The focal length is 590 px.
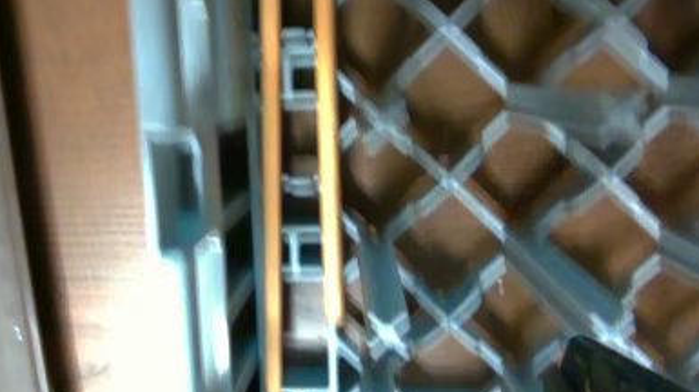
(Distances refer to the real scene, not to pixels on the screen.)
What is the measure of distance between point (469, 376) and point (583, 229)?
0.075 metres

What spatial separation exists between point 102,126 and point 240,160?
0.071m

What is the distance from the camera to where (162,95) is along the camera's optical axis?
5.30 inches

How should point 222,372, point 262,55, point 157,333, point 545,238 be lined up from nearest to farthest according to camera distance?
point 222,372 < point 262,55 < point 545,238 < point 157,333

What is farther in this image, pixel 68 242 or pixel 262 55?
pixel 68 242

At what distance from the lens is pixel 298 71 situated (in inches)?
8.57

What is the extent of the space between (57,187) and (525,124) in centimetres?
19.1

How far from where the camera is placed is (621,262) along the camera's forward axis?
245mm

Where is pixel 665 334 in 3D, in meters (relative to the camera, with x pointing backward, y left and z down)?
(-0.251, -0.120, 0.053)

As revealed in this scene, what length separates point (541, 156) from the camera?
23.3cm

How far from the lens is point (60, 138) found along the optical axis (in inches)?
9.25

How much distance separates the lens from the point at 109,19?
0.741 ft

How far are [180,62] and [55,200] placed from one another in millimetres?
136

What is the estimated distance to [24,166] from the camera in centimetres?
23.7

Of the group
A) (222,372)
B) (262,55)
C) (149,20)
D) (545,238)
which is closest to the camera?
(149,20)

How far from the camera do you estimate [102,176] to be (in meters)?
0.238

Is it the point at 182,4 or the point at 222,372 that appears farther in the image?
the point at 222,372

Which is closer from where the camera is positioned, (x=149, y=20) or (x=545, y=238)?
(x=149, y=20)

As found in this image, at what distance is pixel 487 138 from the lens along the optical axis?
0.222 m

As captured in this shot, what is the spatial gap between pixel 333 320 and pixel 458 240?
0.059 meters

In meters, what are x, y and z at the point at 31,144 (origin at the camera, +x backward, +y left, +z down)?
(-0.235, 0.137, -0.022)

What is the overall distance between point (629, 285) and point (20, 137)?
0.251 meters

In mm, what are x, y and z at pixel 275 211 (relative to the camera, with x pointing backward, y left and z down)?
(-219, 28, 6)
